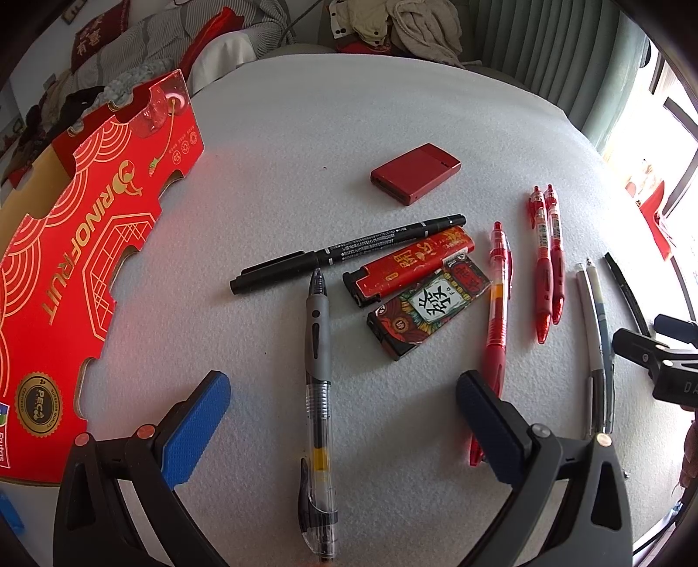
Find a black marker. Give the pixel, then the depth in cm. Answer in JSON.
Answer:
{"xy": [349, 253], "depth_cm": 11.9}

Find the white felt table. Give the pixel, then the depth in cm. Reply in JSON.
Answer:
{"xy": [349, 130], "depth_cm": 15.5}

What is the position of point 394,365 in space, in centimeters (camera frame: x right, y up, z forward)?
(2.1, -2.7, 10.4)

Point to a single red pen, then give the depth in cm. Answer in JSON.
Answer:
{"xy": [497, 314], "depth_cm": 10.0}

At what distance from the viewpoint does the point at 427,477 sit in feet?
0.28

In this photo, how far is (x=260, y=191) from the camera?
5.51 inches

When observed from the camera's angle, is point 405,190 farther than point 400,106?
No

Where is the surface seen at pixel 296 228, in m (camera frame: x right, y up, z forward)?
(-0.022, 0.035, 0.129)

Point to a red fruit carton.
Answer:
(87, 271)

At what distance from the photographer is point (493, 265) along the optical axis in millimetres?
111

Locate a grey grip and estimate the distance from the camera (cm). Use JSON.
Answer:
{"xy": [318, 371], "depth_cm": 9.6}

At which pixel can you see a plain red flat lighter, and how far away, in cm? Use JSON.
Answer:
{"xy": [416, 179], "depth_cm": 13.0}

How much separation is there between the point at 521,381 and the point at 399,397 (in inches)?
2.27

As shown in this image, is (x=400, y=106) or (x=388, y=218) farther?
(x=400, y=106)

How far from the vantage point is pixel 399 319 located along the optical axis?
0.10 m

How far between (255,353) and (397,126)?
0.550ft

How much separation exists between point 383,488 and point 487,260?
113 mm

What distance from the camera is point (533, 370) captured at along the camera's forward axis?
0.10 meters

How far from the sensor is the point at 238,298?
0.12m

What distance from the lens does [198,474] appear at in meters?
0.09

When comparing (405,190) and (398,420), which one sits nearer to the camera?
(398,420)

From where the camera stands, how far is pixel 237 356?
0.11 metres

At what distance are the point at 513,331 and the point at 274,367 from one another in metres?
0.11
